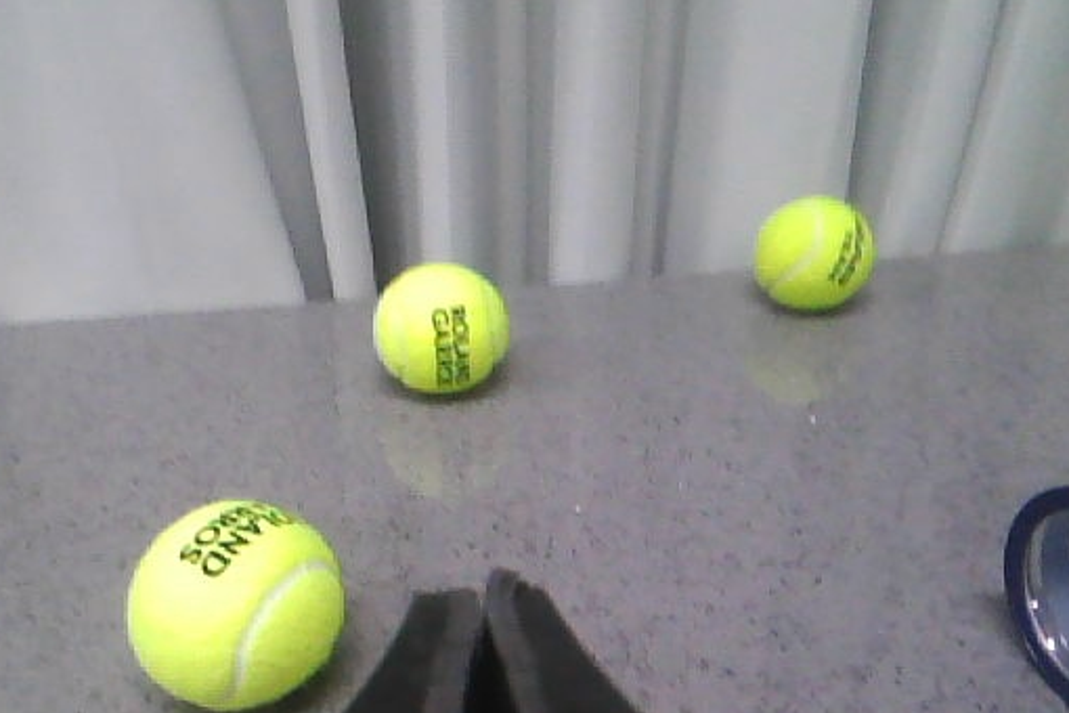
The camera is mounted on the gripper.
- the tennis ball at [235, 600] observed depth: 31.5 centimetres
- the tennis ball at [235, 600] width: 6.7 centimetres
